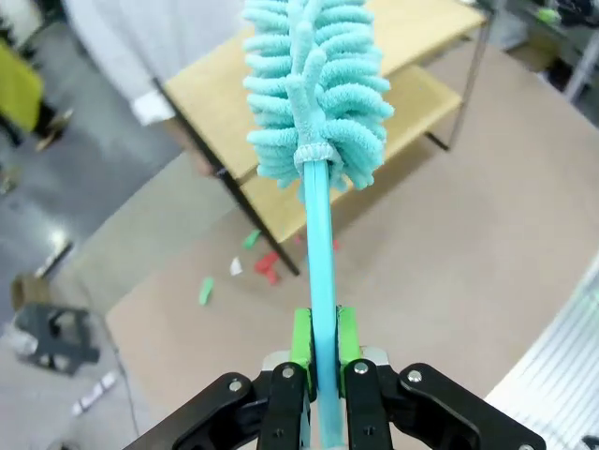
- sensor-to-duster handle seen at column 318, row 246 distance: 126 millimeters.
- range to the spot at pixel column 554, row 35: 1803 millimeters.
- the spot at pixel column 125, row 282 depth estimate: 1684 millimeters.
